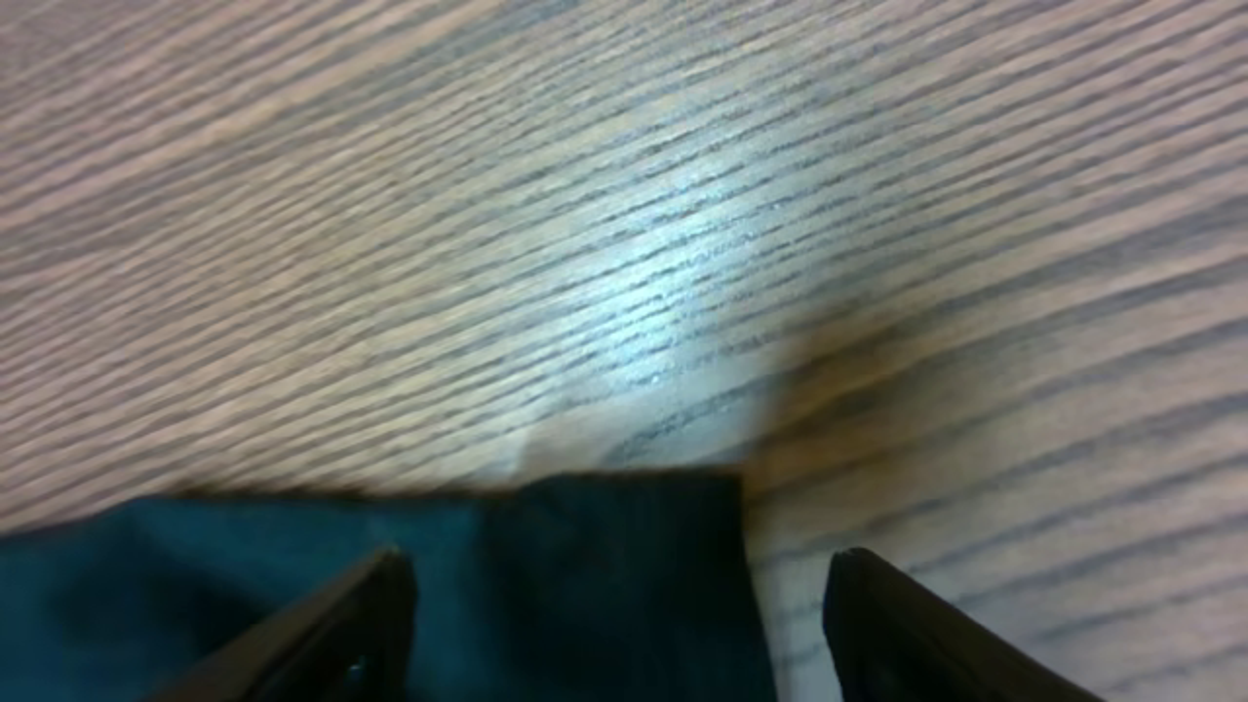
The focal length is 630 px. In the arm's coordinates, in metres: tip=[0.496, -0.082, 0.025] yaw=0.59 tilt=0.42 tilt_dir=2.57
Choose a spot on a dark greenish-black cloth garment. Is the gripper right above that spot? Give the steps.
Dark greenish-black cloth garment: at (587, 595)
Going straight down, the gripper lands at: (646, 516)
Gap right in the picture ≈ -0.012 m
Gap up in the picture ≈ -0.017 m
Picture right, in the arm's axes = (cos(yaw), sin(yaw)) = (cos(0.59), sin(0.59)) = (0.831, 0.556)
Picture up, in the arm's axes = (-sin(yaw), cos(yaw)) = (-0.556, 0.831)
Move = gap right * picture right + gap up * picture up = -0.012 * (0.831, 0.556) + (-0.017) * (-0.556, 0.831) = (-0.001, -0.021) m
Goal = tip + move = (0.496, -0.082) + (-0.001, -0.021) = (0.495, -0.103) m
Length of the move = sqrt((-0.001)^2 + (-0.021)^2) = 0.021 m
Lined up (within 0.02 m)? 0.021 >= 0.02, so no
